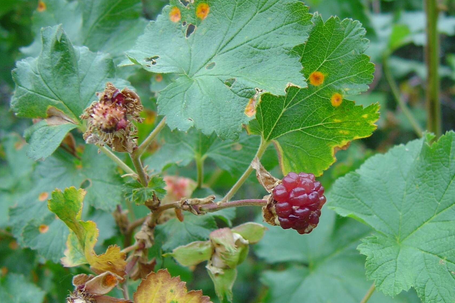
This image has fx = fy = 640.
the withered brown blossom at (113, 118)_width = 14 mm.
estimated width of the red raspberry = 14 mm.
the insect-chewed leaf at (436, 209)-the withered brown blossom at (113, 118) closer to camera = The withered brown blossom.
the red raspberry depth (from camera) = 150 mm.
